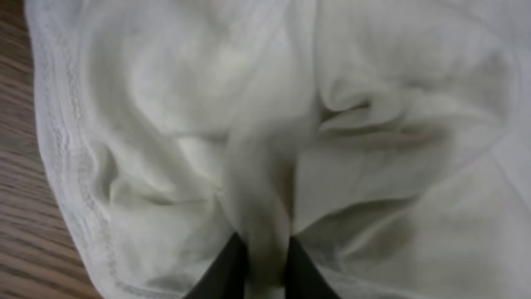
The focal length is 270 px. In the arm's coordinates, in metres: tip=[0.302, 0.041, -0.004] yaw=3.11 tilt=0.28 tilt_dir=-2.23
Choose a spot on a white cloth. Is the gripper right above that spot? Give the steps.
White cloth: pixel (271, 120)
Where the gripper would land: (263, 245)
Offset right in the image: about 0.004 m
Offset up in the image: about 0.044 m
Image right, in the arm's axes = (cos(yaw), sin(yaw)) = (cos(3.11), sin(3.11)) = (-1.000, 0.032)
Image up, in the arm's axes = (-sin(yaw), cos(yaw)) = (-0.032, -1.000)
Move = offset right * image right + offset up * image up = 0.004 * (-1.000, 0.032) + 0.044 * (-0.032, -1.000) = (-0.005, -0.044) m
New position = tip + move = (0.302, 0.041) + (-0.005, -0.044) = (0.297, -0.003) m
Length of the move = sqrt((-0.005)^2 + (-0.044)^2) = 0.044 m
Lined up (within 0.02 m)? 0.044 >= 0.02, so no
